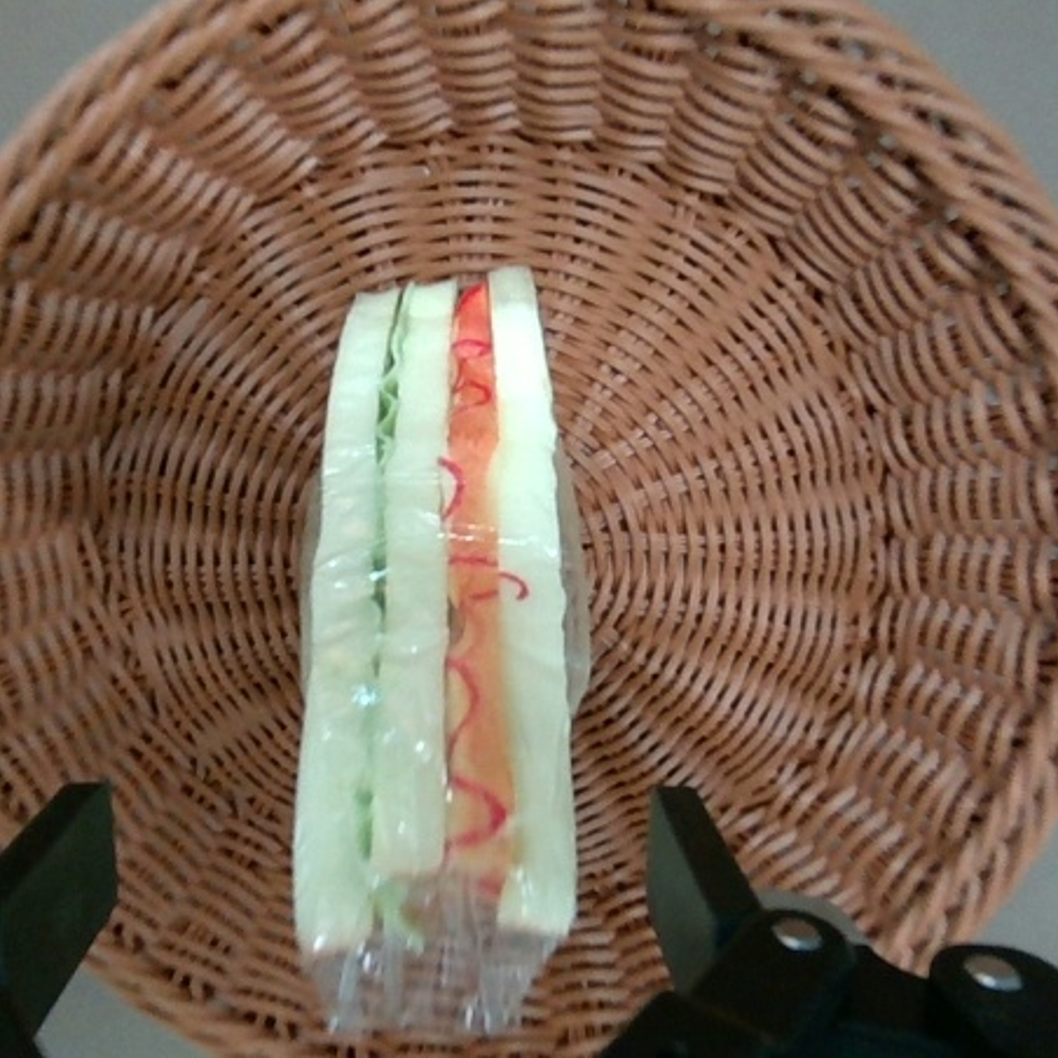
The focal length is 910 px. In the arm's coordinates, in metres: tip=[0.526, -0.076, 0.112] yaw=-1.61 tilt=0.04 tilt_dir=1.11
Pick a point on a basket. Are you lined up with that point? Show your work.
Basket: pixel (827, 401)
Spot straight below the gripper: (388, 799)
Gap right in the picture ≈ 0.109 m
Gap up in the picture ≈ 0.067 m
Picture right, in the arm's axes = (cos(yaw), sin(yaw)) = (cos(-1.61), sin(-1.61)) = (-0.039, -0.999)
Picture up, in the arm's axes = (-sin(yaw), cos(yaw)) = (0.999, -0.039)
Move = gap right * picture right + gap up * picture up = 0.109 * (-0.039, -0.999) + 0.067 * (0.999, -0.039) = (0.063, -0.112) m
Target = tip + move = (0.526, -0.076) + (0.063, -0.112) = (0.589, -0.188) m
Length of the move = sqrt(0.063^2 + (-0.112)^2) = 0.129 m
Lined up (within 0.02 m)? 0.129 >= 0.02, so no
